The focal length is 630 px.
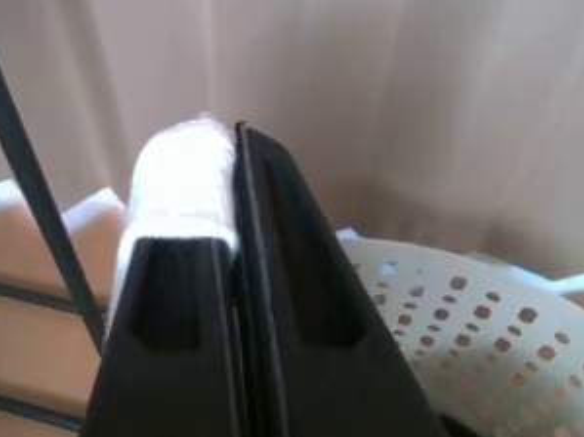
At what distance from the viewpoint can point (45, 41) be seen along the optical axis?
0.79 m

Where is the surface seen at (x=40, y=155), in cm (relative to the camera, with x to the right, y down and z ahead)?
(-38.5, -9.6, 92.9)

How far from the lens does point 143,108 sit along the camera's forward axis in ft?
2.67

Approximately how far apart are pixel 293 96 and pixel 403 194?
0.22 metres

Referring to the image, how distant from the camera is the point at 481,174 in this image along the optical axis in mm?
814

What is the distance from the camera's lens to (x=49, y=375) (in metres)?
0.91

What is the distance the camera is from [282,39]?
2.295 ft

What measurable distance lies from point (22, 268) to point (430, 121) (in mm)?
684

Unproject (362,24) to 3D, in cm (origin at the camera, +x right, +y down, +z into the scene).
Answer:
(7.2, -20.4, 68.1)

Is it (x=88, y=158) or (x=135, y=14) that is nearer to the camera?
(x=135, y=14)

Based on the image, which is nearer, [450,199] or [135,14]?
[135,14]

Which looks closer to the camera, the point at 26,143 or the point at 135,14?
the point at 26,143

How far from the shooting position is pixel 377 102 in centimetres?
77.9

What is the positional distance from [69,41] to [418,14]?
1.447ft

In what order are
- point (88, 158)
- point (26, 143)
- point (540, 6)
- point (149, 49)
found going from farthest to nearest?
point (88, 158)
point (149, 49)
point (540, 6)
point (26, 143)

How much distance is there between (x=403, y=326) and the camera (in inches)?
31.81

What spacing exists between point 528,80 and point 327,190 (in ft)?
1.06

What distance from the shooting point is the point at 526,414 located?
0.79 metres

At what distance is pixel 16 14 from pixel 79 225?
16.85 inches

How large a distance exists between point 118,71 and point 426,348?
1.670ft

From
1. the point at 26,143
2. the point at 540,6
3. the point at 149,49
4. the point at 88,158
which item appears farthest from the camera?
the point at 88,158

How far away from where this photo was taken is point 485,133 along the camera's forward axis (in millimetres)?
747

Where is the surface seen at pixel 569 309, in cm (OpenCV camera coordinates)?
(26.2, 8.6, 67.4)
